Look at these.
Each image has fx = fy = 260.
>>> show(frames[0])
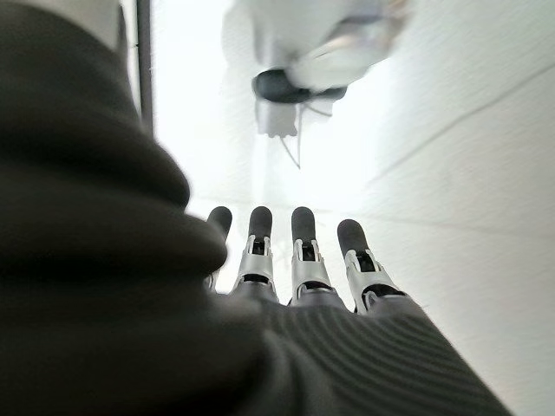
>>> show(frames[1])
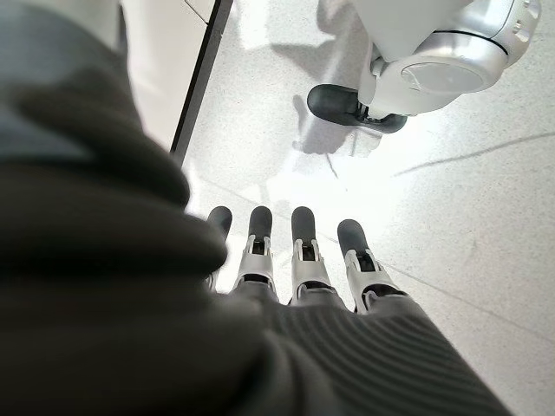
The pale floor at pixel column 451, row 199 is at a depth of 501 millimeters.
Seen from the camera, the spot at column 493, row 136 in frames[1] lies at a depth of 471 millimeters.
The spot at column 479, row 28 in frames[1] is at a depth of 169 millimeters.
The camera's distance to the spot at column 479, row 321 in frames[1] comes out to 513 millimeters.
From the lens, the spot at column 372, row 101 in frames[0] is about 503 millimeters away.
